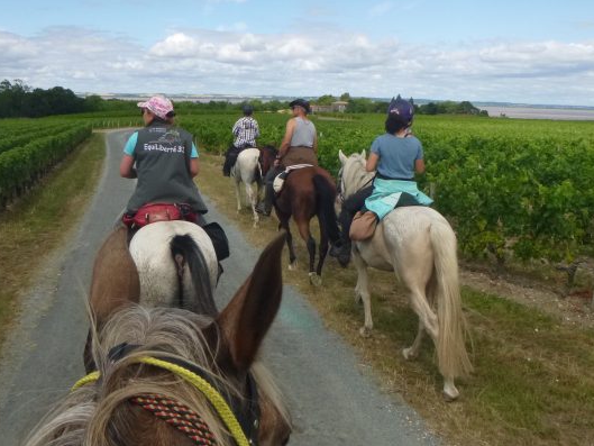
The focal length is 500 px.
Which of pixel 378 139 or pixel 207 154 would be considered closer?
pixel 378 139

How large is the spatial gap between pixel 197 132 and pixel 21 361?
107ft

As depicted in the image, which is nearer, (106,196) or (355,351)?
(355,351)

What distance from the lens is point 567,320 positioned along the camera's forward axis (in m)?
7.29

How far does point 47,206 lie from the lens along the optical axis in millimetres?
13940

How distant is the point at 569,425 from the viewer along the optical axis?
486cm

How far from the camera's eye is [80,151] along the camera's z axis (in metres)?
34.3

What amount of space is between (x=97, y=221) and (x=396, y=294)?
7.51 metres

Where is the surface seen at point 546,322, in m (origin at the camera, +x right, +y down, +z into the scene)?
(3.31, 1.32, 7.12)

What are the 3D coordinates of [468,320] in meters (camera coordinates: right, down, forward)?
(2.29, 1.30, 7.07)

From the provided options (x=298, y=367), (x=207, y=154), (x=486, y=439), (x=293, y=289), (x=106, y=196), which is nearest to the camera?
(x=486, y=439)

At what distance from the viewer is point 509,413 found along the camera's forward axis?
4.90 metres

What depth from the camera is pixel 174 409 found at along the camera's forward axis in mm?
1158

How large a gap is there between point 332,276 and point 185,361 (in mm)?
7403

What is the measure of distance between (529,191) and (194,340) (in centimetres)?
862

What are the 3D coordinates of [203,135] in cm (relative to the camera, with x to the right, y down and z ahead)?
(-627, -587, 3257)

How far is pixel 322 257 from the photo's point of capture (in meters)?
8.16

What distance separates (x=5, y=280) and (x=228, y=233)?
4547mm

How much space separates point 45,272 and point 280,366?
5.00 m

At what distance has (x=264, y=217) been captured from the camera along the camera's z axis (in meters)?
12.9

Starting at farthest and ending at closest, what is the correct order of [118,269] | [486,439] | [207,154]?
[207,154] > [486,439] > [118,269]

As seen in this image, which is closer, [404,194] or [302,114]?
[404,194]

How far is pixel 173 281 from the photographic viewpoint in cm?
316
